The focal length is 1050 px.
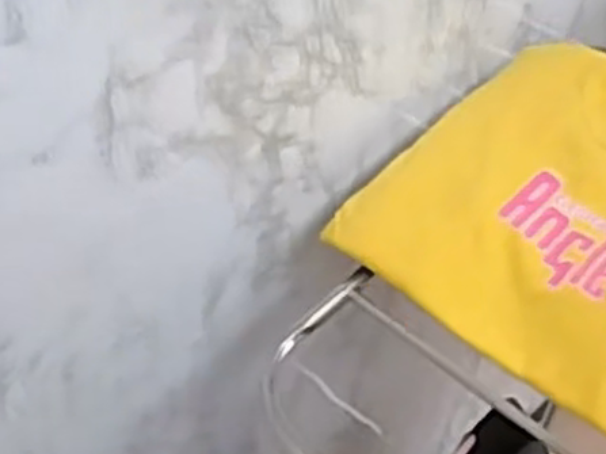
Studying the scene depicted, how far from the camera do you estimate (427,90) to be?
2.958 ft

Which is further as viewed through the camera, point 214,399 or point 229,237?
point 214,399

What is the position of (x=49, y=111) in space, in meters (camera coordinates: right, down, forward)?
(-0.146, -0.067, 0.637)

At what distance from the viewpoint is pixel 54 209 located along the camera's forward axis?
67.9 centimetres

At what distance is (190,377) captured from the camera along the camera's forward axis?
0.871 meters

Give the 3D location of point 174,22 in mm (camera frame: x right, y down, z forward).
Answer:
(-78, -125, 662)

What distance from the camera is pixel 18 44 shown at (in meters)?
0.594

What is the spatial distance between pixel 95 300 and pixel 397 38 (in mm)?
306

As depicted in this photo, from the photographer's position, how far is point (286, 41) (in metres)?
0.747

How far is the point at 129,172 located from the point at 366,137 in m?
0.246

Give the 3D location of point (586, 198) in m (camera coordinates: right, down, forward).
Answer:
(0.219, -0.022, 0.797)

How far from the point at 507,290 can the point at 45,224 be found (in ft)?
1.065

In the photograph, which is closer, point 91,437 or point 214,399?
point 91,437

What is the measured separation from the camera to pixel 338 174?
0.879 m

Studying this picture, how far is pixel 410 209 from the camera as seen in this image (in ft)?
2.623

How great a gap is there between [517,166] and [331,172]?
0.507ft

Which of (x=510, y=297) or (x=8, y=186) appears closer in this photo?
(x=8, y=186)

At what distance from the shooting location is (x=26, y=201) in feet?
2.168

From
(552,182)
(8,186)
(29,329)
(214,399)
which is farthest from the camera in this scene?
(214,399)

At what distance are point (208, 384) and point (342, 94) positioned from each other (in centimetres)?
27.5

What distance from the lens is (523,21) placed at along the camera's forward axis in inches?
37.41

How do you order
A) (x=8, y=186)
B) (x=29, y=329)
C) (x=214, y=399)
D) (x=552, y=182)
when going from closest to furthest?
(x=8, y=186)
(x=29, y=329)
(x=552, y=182)
(x=214, y=399)

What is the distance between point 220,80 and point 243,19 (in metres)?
0.045
